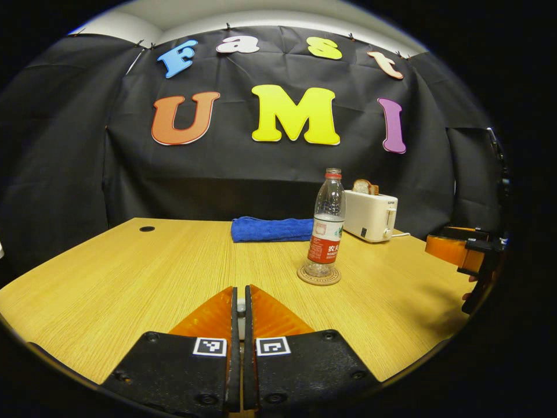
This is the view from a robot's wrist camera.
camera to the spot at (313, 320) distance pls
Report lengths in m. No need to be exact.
Roughly 0.21 m from the viewpoint.
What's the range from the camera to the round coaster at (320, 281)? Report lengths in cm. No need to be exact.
I'd say 31 cm.
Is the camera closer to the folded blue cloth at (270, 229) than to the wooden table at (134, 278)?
No.
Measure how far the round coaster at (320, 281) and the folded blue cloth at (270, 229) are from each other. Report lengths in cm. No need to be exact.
Roughly 28 cm in a straight line.
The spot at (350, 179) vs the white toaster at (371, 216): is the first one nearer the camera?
No.
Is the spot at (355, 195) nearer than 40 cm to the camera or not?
No.
